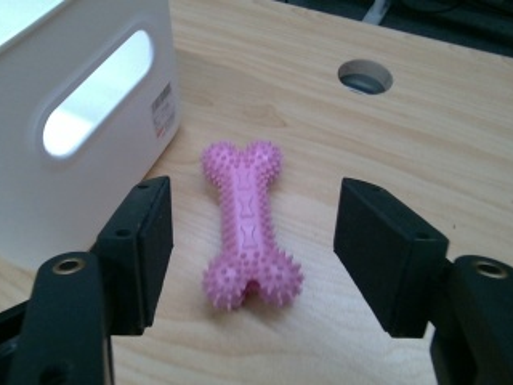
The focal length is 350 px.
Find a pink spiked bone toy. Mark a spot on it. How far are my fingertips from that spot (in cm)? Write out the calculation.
Where the fingertips would meet: at (252, 212), depth: about 11.2 cm
Pink spiked bone toy: at (252, 268), depth: about 19.6 cm
Ahead = object depth - fingertip depth = 19.6 - 11.2 = 8.4 cm
Right of the fingertips: about 0.6 cm
Down from the fingertips: about 3.6 cm
Distance = sqrt(ahead^2 + right^2 + down^2) = sqrt(8.4^2 + 0.6^2 + 3.6^2) = 9.2 cm
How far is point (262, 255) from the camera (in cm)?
19.8
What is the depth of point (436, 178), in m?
0.261
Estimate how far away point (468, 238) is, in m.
0.234
